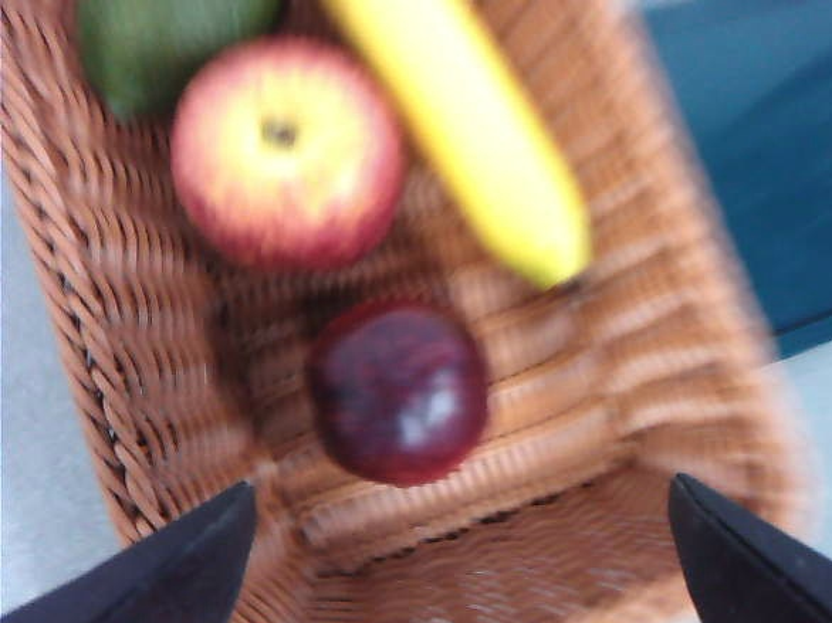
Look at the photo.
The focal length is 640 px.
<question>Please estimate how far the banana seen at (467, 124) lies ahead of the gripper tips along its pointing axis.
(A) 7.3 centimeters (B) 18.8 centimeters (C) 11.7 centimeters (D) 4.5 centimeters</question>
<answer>(C) 11.7 centimeters</answer>
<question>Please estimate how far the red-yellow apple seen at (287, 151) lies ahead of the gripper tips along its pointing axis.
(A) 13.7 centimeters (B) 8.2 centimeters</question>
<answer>(B) 8.2 centimeters</answer>
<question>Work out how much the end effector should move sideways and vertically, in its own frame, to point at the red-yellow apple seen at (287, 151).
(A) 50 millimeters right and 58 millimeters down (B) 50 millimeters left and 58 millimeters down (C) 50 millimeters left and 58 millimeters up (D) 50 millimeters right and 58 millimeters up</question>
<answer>(C) 50 millimeters left and 58 millimeters up</answer>
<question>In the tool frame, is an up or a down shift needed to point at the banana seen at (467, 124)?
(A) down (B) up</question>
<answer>(B) up</answer>
